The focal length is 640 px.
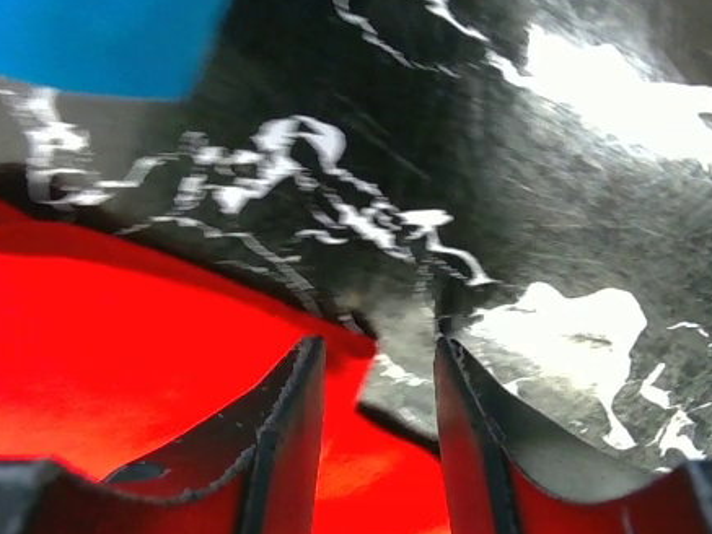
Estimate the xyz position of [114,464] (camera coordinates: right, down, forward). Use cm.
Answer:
(-6.8, 5.6, 18.2)

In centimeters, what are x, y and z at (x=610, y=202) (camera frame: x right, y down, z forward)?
(5.5, -1.4, 13.5)

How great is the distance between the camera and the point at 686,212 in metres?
0.135

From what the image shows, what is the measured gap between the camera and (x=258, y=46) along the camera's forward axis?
129mm

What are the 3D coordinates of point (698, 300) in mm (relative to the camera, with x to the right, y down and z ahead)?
(79, 8, 143)

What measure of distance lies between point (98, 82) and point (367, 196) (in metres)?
0.074

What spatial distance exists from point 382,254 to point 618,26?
67 millimetres

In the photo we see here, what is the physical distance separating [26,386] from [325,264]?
89mm

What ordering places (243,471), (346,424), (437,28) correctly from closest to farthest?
1. (243,471)
2. (437,28)
3. (346,424)

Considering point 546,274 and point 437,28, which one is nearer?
point 437,28

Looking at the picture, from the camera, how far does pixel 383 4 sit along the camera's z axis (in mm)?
123

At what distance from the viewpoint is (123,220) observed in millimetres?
149

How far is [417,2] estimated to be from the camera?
122 millimetres

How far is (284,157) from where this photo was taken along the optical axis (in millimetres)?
138

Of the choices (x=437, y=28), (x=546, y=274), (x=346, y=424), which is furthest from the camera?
(x=346, y=424)

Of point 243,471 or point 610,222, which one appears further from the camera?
point 610,222

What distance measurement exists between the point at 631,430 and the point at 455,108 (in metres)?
0.096

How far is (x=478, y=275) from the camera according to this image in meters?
0.146

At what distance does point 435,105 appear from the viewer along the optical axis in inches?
5.13

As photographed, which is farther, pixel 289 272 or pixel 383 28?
pixel 289 272

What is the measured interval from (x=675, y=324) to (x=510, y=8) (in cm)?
8.2

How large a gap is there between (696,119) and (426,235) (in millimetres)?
61

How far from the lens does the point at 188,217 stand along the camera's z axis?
5.80 inches
